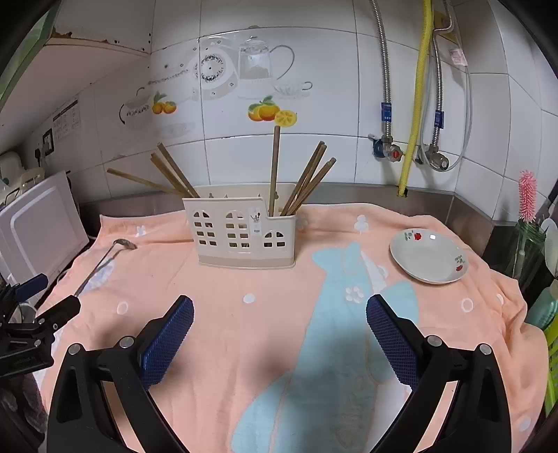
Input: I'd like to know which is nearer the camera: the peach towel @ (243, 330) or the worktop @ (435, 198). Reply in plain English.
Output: That's the peach towel.
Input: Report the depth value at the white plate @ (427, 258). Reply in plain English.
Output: Roughly 0.383 metres from the viewpoint.
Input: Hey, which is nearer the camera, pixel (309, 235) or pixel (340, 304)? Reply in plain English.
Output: Pixel (340, 304) sits closer.
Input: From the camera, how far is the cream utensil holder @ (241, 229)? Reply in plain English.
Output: Maybe 0.354 metres.
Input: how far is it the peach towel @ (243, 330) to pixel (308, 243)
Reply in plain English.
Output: Somewhere around 0.246 metres.
